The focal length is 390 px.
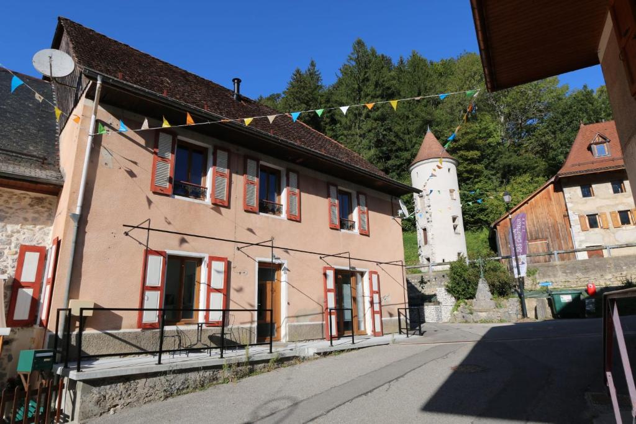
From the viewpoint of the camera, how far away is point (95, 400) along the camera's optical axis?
5.12 metres

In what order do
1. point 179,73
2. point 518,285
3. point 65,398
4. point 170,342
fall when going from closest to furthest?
point 65,398 < point 170,342 < point 179,73 < point 518,285

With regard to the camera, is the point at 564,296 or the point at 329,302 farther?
the point at 564,296

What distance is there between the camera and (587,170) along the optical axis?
2380 cm

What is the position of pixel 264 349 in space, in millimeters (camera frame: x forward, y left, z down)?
(8297, 1118, 2889)

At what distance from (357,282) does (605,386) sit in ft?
27.3

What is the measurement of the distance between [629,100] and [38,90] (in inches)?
533

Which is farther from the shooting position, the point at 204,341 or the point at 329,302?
the point at 329,302

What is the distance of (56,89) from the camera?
10.8 metres

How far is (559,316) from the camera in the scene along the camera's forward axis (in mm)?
15438

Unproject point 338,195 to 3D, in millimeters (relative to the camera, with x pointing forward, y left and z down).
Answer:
(12688, -650, -520)

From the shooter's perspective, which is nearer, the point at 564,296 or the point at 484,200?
the point at 564,296

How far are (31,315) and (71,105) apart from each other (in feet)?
15.0

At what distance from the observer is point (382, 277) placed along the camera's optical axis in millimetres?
13367

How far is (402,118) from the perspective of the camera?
3566 cm

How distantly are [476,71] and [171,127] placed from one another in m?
37.3

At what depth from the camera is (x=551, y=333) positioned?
33.2 feet

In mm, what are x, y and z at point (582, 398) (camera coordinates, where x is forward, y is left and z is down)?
(4824, -3234, 2288)

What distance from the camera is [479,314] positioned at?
16.8m

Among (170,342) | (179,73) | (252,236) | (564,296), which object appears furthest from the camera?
(564,296)

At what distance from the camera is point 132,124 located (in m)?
8.31

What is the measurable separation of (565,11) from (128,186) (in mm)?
7553

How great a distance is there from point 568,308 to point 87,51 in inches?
701
